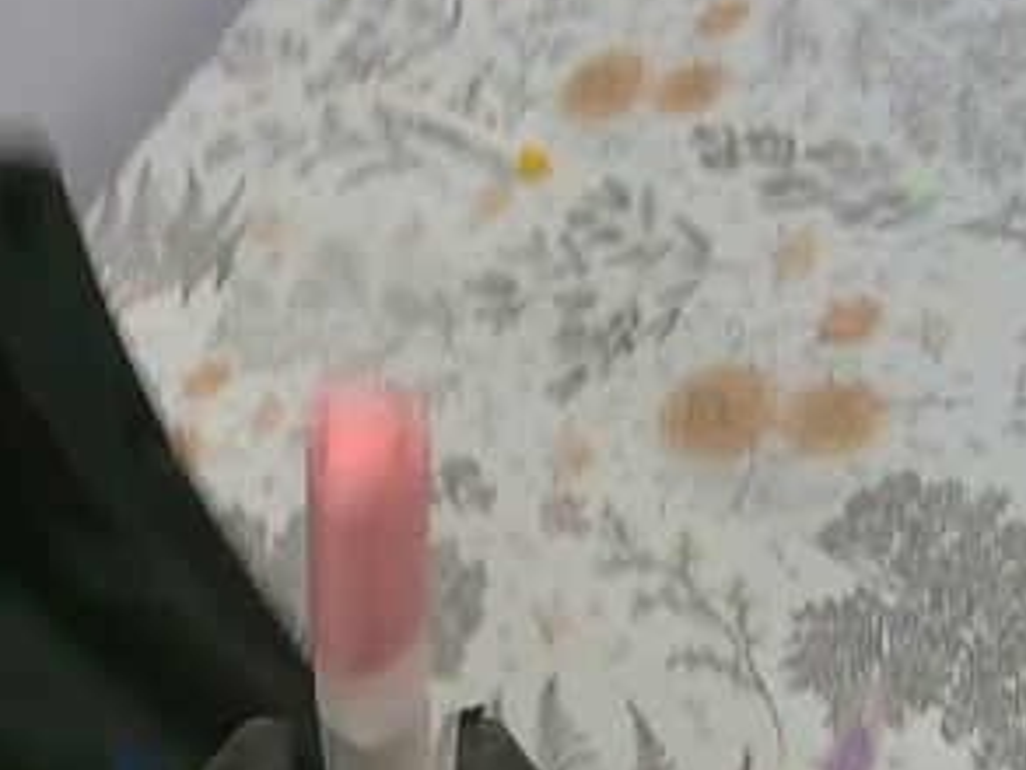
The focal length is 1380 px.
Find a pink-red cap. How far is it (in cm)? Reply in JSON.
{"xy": [358, 523], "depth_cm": 13.7}
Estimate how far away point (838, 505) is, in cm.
44.4
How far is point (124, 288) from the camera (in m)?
0.667
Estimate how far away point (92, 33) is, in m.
0.718
